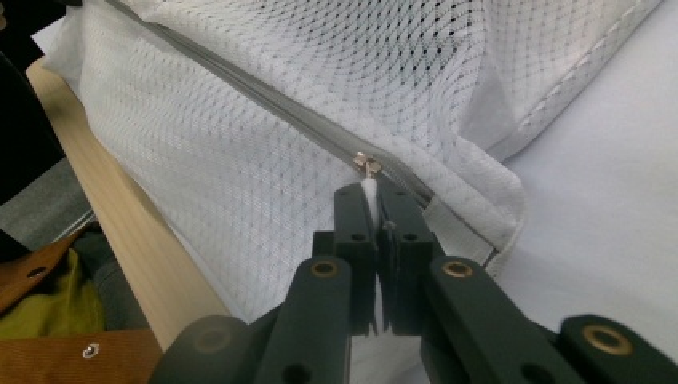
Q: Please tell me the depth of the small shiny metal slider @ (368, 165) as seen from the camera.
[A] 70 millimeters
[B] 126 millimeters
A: B
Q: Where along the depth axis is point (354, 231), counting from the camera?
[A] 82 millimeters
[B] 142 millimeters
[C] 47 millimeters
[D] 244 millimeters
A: A
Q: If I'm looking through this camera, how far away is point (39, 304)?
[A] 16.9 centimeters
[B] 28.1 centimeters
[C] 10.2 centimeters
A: B
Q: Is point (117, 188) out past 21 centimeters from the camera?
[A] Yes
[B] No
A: A
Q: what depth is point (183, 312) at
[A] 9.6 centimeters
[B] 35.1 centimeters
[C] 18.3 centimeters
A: C
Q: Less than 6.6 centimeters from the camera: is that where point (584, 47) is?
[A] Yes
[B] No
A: B
